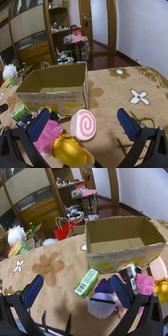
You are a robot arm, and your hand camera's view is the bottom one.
Quick one: depth of the purple plush at <101, 305>?
Approx. 144 mm.
From the camera, how far is the small black packet at <128, 274>?
Approx. 174 mm.
From where this photo was taken, how far away is the open cardboard box at <126, 258>?
Approx. 178 mm.
Which one is more in the foreground, the spot at <141, 271> or the red paper bag at <62, 232>?
The spot at <141, 271>.
